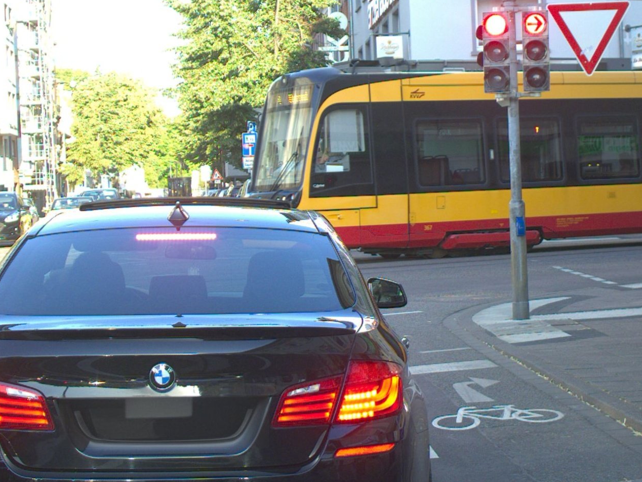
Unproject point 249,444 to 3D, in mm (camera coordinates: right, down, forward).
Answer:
(-225, 637, 5532)

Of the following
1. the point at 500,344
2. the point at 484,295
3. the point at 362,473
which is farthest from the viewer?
the point at 484,295

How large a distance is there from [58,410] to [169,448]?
0.37 meters

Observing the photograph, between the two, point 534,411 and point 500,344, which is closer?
point 534,411

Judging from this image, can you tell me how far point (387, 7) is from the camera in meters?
57.0

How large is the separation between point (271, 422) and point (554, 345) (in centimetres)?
1000

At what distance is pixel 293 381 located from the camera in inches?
221

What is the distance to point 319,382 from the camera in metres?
5.64

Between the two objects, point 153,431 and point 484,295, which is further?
point 484,295

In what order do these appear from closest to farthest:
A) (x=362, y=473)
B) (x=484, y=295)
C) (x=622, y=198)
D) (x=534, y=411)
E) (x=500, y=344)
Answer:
(x=362, y=473) → (x=534, y=411) → (x=500, y=344) → (x=484, y=295) → (x=622, y=198)

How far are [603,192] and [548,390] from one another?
66.7 ft

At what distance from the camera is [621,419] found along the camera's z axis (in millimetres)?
10885

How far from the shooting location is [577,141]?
32984 mm

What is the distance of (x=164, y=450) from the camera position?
5.66 meters

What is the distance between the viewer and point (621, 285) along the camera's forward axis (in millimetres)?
22723

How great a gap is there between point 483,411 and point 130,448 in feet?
19.7

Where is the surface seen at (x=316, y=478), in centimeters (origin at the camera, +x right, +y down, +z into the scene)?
(-1, 75, 561)

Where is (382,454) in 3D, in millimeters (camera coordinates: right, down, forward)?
(196, 677, 5632)

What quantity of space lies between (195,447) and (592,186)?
2724cm

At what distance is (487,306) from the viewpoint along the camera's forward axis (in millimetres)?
20562

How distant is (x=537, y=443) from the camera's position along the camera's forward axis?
10132 mm

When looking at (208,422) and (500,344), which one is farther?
(500,344)

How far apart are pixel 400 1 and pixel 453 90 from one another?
22235 mm
